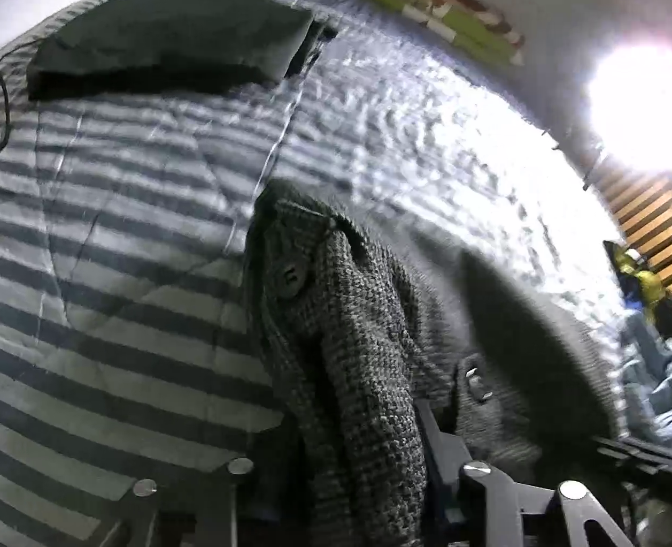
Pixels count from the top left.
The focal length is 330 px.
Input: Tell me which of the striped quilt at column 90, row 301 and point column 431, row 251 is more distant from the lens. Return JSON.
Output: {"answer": "point column 431, row 251"}
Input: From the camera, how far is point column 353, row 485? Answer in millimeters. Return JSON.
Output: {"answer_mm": 74}
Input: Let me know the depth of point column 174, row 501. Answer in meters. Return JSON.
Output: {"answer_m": 0.058}
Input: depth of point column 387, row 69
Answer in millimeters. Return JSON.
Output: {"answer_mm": 434}
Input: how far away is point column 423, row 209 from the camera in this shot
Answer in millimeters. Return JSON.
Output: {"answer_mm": 271}
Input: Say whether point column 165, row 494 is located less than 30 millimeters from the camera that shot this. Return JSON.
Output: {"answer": false}
